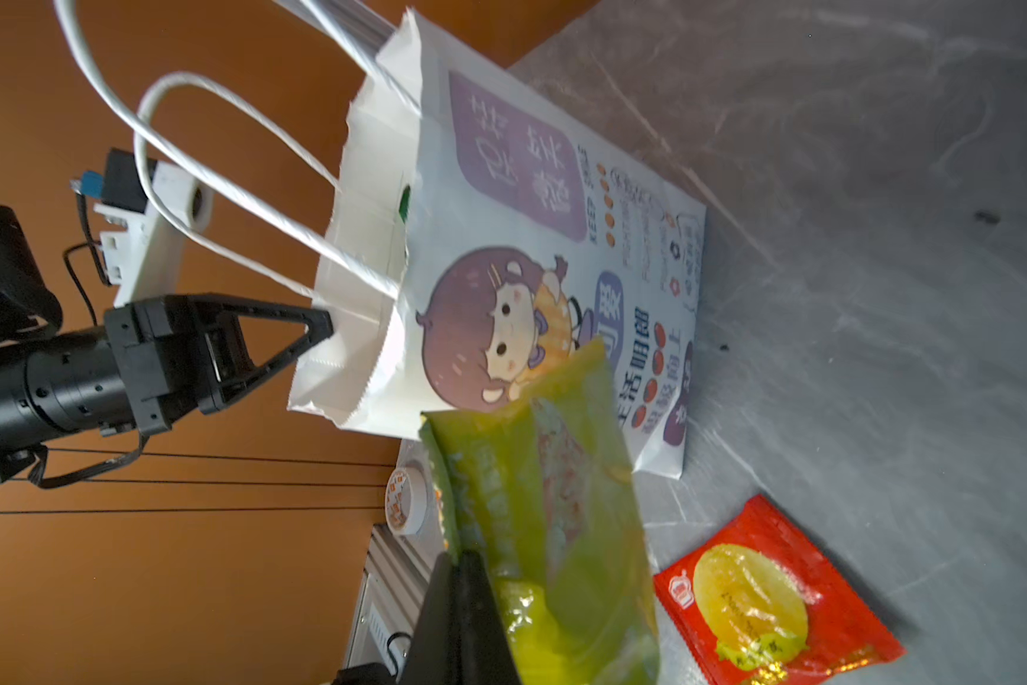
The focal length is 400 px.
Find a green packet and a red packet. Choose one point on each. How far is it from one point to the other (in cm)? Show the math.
Green packet: at (548, 538), depth ≈ 10.6 cm
Red packet: at (776, 627), depth ≈ 23.4 cm
Difference in the image plane ≈ 19.6 cm
Depth difference = 23.4 − 10.6 = 12.8 cm
Total distance = √(difference in the image plane² + depth difference²) = √(19.6² + 12.8²) = 23.4 cm
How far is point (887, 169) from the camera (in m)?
0.241
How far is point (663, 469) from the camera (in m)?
0.291
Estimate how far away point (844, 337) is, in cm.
24.3
